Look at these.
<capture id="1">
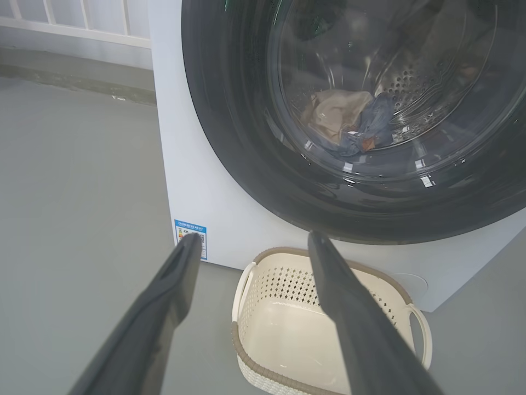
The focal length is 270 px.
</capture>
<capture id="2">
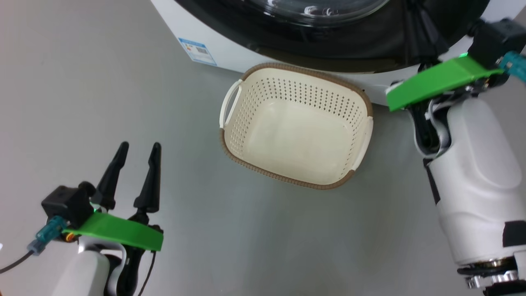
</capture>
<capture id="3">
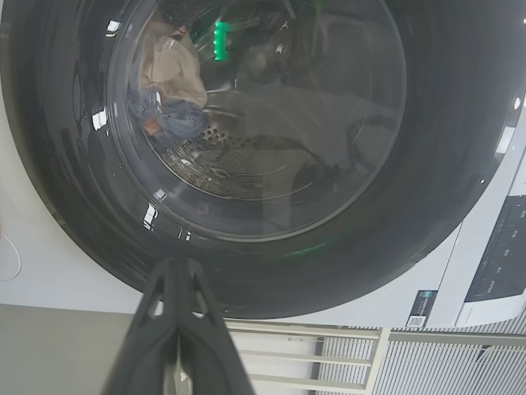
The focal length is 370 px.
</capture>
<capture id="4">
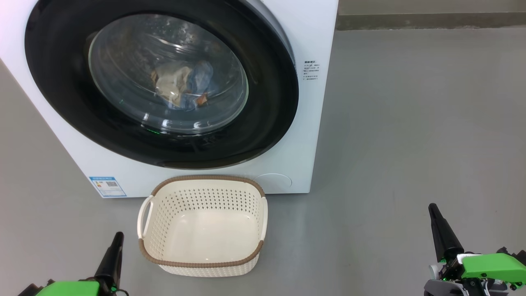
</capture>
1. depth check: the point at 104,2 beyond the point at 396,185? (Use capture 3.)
No.
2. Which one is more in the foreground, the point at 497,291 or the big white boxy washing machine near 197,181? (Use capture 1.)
The big white boxy washing machine near 197,181.
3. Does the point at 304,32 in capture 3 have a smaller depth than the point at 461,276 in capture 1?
Yes.
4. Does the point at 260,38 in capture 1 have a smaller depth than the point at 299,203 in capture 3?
Yes.
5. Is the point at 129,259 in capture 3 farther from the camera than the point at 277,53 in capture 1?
Yes.
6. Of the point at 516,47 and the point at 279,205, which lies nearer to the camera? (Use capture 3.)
The point at 516,47.
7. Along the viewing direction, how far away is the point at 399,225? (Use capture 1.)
About 36.3cm.
